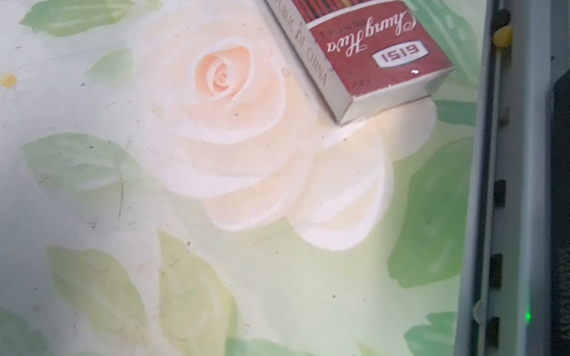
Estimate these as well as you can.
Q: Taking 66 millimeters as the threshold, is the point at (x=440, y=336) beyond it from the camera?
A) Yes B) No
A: A) Yes
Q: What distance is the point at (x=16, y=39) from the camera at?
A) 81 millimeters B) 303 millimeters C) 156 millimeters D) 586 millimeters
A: C) 156 millimeters
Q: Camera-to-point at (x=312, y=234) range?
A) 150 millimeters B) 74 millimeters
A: A) 150 millimeters
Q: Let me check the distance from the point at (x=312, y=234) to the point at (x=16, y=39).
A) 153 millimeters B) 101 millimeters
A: A) 153 millimeters
